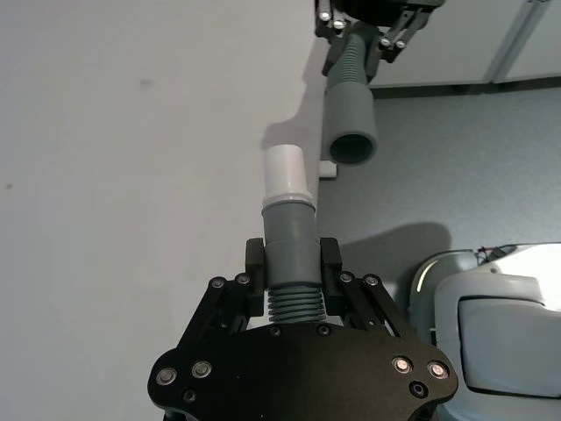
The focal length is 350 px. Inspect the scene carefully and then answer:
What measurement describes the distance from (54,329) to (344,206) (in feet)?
2.995

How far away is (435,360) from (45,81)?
0.427 m

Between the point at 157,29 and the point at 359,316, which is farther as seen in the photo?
the point at 157,29

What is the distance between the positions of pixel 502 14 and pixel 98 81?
1.062 m

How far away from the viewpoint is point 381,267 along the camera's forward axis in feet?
3.310

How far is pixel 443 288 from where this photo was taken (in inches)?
27.86

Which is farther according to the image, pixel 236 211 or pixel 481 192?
pixel 481 192

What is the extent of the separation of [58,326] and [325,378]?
256mm

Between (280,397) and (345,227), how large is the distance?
98.9 centimetres

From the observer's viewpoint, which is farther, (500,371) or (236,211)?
(500,371)

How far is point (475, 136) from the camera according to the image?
3.711 ft

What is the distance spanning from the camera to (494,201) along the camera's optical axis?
104.4 centimetres

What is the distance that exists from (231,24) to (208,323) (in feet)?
1.091

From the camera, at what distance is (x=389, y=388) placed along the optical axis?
102 millimetres

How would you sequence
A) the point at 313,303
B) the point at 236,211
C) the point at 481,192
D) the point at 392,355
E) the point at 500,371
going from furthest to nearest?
the point at 481,192, the point at 500,371, the point at 236,211, the point at 313,303, the point at 392,355

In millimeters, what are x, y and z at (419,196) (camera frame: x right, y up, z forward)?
(437, 46, 1075)

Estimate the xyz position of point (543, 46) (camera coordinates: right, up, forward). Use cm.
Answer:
(79.2, 49.3, 102.4)

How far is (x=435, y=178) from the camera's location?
1092 millimetres

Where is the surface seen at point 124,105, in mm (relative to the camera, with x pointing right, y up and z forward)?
(-152, 103, 334)

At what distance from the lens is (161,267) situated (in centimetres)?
27.9

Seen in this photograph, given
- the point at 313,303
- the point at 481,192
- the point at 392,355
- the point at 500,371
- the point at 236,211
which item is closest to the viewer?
the point at 392,355

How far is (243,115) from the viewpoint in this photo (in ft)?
1.040

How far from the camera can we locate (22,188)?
313mm
